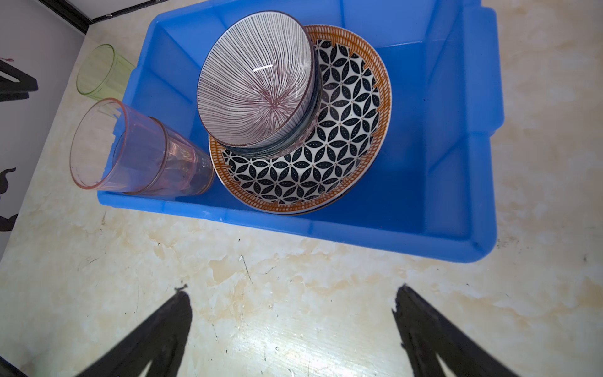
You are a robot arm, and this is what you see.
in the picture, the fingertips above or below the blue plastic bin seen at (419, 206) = Below.
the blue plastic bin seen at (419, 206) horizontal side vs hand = Right.
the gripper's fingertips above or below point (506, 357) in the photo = Above.
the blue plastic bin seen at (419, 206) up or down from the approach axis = Down.
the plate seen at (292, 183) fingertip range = 15 centimeters.
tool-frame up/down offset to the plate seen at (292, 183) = Down: 2 centimeters.
